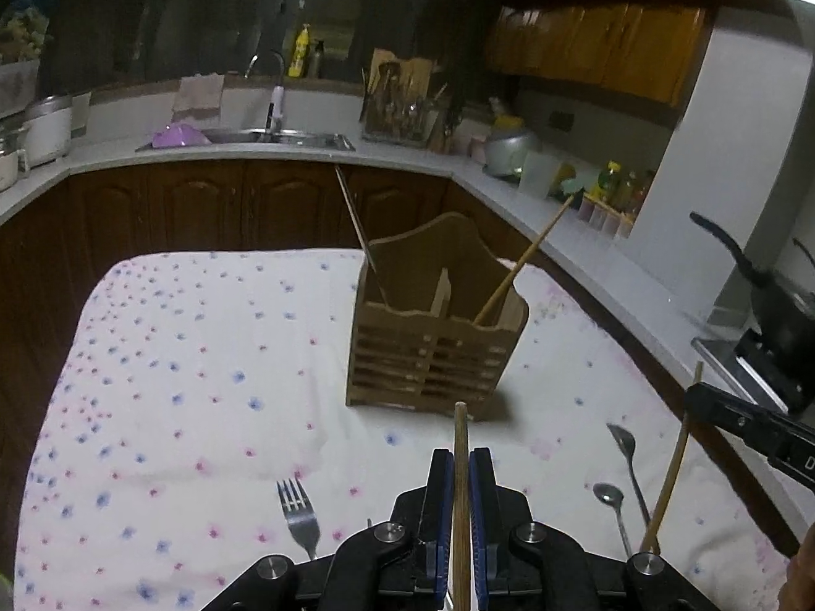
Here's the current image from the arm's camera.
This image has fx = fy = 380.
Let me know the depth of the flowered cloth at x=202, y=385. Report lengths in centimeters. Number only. 31.3
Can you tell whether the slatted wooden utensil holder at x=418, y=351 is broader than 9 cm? Yep
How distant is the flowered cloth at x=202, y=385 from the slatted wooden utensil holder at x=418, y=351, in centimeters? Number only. 21.8
